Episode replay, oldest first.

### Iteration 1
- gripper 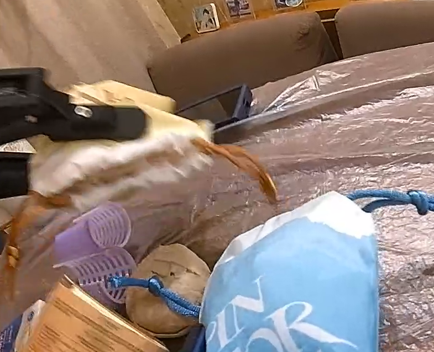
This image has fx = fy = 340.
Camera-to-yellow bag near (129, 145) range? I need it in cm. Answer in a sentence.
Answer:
The image puts the yellow bag near (129, 145) at a depth of 15.3 centimetres.
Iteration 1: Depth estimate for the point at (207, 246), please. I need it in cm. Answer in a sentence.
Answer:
Along the camera's viewing axis, the point at (207, 246) is 18.5 centimetres out.

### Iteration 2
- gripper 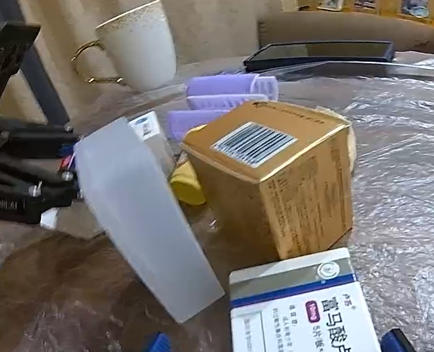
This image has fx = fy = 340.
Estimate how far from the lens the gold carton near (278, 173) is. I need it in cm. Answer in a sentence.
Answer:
The scene depth at the gold carton near (278, 173) is 11.0 centimetres.

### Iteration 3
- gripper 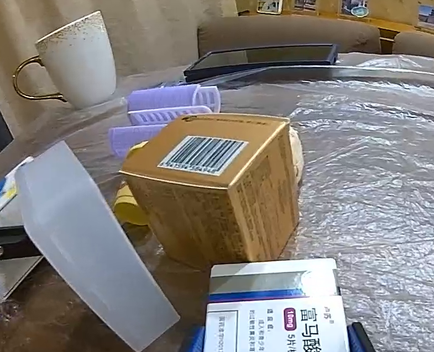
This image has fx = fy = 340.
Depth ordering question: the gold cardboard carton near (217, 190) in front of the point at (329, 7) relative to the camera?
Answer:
yes
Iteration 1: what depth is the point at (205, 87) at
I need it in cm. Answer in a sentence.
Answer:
Along the camera's viewing axis, the point at (205, 87) is 140.3 centimetres out.
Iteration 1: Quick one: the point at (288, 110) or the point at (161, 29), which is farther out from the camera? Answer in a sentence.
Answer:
Between the point at (161, 29) and the point at (288, 110), the more distant from the lens is the point at (161, 29).
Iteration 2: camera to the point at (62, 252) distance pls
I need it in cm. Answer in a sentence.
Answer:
The point at (62, 252) sits 21.4 centimetres from the camera.
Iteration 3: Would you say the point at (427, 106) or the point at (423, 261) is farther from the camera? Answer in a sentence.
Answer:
Of the point at (427, 106) and the point at (423, 261), the camera is farther from the point at (427, 106).
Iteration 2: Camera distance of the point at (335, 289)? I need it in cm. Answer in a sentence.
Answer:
The camera sees the point at (335, 289) at a depth of 10.6 centimetres.
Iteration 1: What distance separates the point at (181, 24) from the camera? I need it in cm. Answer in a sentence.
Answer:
The point at (181, 24) lies at roughly 166.8 centimetres from the camera.
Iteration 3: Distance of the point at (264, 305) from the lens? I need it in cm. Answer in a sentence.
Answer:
The depth of the point at (264, 305) is 10.8 centimetres.
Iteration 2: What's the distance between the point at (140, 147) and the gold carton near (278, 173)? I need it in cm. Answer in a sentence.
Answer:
The Euclidean distance from the point at (140, 147) to the gold carton near (278, 173) measures 4.6 centimetres.
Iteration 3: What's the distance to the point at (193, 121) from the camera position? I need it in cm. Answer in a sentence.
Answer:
The distance between the lens and the point at (193, 121) is 15.0 centimetres.
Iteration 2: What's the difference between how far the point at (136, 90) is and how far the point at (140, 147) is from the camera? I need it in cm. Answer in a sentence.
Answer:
Seen from the camera, the point at (136, 90) lies further off than the point at (140, 147) by about 33.2 centimetres.
